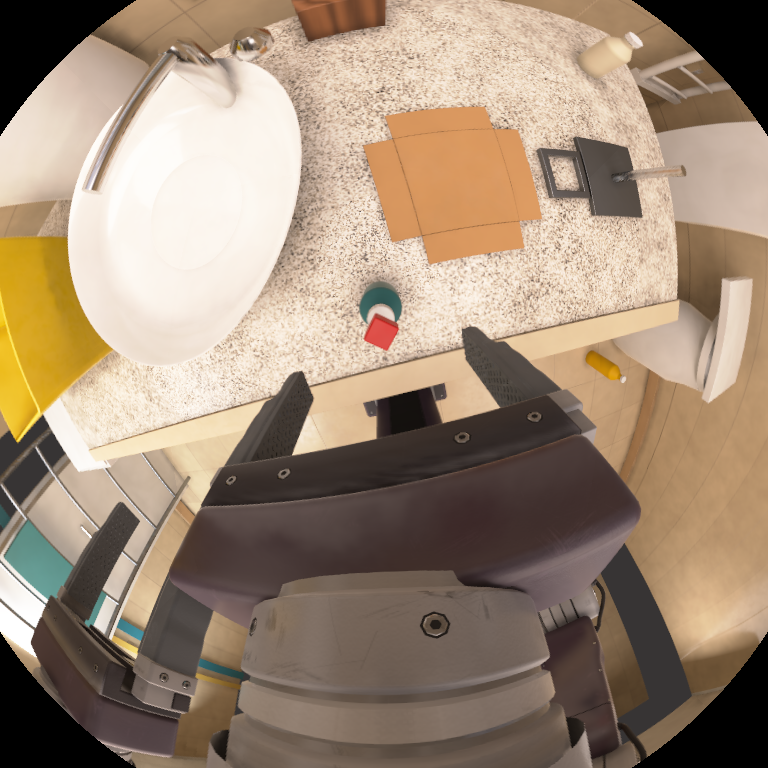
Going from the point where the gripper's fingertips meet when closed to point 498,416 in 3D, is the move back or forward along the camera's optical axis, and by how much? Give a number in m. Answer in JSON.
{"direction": "back", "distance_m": 0.115}

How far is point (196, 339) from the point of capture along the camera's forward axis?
1.236 ft

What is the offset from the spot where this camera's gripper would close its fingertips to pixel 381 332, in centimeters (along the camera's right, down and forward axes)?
(-0.2, -3.5, 6.9)

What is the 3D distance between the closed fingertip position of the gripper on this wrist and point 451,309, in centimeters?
32.3

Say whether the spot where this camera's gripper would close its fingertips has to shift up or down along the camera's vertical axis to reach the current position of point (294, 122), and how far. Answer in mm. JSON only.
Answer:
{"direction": "up", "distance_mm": 302}

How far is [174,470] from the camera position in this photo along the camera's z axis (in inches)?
72.19

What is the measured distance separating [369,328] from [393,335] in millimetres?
23

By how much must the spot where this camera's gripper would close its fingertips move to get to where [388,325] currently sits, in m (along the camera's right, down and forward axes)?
(0.004, -0.041, 0.066)

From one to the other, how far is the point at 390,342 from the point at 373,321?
2.6 cm

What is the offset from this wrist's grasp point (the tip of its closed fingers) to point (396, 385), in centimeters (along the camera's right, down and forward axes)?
(2.3, 1.6, 33.1)

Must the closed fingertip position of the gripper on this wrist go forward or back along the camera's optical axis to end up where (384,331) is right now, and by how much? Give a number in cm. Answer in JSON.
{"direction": "forward", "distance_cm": 6.9}

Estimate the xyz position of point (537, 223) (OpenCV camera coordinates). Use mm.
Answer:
(277, -290, 385)

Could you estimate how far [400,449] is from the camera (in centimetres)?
7.0

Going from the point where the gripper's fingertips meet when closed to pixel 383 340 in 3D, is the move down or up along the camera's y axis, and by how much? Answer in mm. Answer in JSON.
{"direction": "up", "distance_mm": 28}

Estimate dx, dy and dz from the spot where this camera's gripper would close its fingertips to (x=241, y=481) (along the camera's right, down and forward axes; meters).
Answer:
(-0.044, 0.043, -0.112)

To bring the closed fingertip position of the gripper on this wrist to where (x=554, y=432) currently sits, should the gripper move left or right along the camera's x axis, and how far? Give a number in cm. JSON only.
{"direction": "right", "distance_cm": 4.2}

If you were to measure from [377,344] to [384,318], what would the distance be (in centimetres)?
2.6

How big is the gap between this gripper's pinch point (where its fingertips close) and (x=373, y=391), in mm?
338

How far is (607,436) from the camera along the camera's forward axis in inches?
69.63

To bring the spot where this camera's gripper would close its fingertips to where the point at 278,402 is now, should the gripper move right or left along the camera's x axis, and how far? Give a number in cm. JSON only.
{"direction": "left", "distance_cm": 5.9}
